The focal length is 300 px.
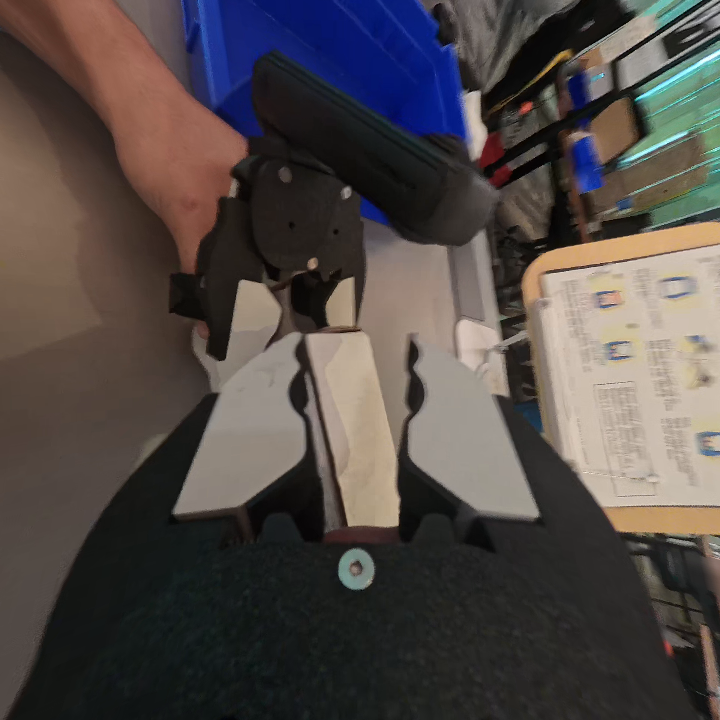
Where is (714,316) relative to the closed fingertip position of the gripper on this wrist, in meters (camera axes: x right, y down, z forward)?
(0.396, -0.039, 0.194)

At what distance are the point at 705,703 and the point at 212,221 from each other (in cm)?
297.9

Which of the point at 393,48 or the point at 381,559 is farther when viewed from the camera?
the point at 393,48

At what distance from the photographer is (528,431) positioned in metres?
0.080

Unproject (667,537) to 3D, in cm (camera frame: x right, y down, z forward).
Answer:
(355.7, 204.9, 349.2)

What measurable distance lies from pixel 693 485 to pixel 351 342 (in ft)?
1.379

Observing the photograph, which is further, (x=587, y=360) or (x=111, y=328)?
(x=587, y=360)

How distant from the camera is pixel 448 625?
0.142 ft

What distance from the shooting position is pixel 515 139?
298.8 cm

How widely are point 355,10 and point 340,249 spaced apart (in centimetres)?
33.7

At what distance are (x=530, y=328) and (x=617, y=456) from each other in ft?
0.570

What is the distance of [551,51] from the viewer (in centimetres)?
98.4

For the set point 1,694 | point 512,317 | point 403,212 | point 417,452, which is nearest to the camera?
point 417,452

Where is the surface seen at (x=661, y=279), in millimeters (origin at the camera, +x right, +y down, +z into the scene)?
(353, -94, 354)

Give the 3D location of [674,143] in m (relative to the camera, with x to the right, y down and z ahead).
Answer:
(4.360, -3.003, 4.189)

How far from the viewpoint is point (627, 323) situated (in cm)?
35.7

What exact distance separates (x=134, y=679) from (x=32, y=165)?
9.86 inches

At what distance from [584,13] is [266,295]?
4.847 feet

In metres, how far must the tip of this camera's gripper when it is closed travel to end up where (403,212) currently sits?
0.060

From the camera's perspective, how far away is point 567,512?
62 mm

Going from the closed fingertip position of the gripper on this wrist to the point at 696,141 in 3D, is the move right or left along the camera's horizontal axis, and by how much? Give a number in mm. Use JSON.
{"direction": "right", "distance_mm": 4517}

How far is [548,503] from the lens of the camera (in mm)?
63

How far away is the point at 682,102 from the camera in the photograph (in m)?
4.131

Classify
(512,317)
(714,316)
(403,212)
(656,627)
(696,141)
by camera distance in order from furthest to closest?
(696,141) > (512,317) > (714,316) > (403,212) > (656,627)

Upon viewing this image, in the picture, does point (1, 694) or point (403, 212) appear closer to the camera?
point (403, 212)

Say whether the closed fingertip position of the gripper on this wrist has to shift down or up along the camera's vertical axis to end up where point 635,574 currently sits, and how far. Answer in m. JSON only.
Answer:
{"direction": "down", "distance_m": 0.047}

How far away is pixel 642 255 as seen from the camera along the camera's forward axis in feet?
1.193
